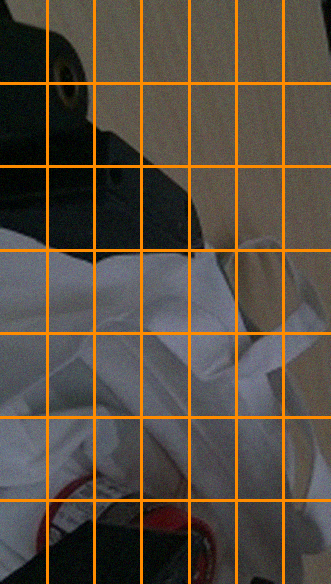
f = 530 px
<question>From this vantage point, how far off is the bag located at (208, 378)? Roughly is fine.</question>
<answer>224 millimeters.</answer>
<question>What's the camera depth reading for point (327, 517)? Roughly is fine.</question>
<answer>252 millimeters.</answer>
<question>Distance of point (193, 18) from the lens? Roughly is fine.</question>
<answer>333 millimeters.</answer>
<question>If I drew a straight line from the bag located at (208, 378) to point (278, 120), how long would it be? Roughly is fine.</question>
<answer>255 millimeters.</answer>
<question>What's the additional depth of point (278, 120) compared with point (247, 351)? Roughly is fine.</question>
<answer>149 millimeters.</answer>
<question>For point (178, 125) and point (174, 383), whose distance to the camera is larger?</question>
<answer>Point (178, 125).</answer>
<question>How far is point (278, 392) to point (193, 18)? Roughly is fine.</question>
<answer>227 millimeters.</answer>
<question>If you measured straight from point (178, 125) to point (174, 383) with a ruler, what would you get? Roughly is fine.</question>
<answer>162 millimeters.</answer>
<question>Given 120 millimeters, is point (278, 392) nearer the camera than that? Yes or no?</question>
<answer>No.</answer>
